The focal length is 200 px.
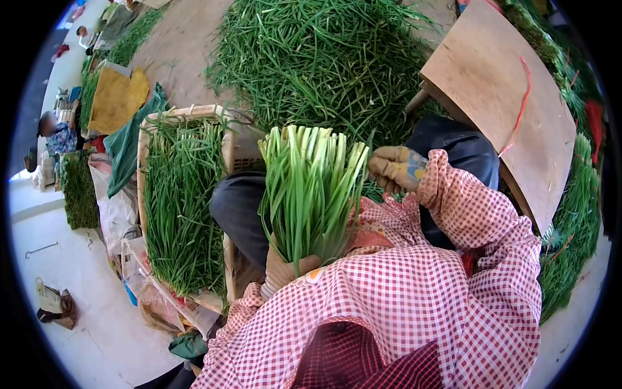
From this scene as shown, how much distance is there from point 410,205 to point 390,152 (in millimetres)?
153

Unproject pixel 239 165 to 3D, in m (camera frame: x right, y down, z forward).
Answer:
(-0.218, -0.072, 0.561)

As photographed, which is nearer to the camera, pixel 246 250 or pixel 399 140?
pixel 246 250

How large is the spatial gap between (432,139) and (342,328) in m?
0.447

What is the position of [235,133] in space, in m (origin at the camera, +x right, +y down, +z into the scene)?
(-0.193, -0.142, 0.458)

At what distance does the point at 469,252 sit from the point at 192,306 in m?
1.041

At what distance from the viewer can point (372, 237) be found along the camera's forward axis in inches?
12.24

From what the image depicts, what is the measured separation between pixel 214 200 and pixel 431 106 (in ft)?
2.630

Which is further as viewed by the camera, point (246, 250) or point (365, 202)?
point (365, 202)

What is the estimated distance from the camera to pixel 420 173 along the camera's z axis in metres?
0.259

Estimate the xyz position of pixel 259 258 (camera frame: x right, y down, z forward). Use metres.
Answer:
(-0.110, 0.139, 0.379)

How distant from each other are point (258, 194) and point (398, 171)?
0.833 feet

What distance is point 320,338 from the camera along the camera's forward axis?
5.98 inches

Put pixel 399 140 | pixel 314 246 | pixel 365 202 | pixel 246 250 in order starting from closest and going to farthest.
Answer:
pixel 314 246
pixel 246 250
pixel 365 202
pixel 399 140

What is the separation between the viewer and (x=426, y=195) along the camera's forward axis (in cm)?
25.7

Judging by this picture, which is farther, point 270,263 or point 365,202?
point 365,202

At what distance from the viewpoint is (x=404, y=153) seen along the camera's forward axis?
0.282 metres

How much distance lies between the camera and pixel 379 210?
0.444 metres

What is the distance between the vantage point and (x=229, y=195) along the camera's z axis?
363 millimetres

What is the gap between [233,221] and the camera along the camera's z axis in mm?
367

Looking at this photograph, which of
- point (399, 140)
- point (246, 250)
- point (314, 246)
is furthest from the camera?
point (399, 140)

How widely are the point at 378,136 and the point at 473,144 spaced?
15.62 inches

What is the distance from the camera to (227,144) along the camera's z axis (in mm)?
450
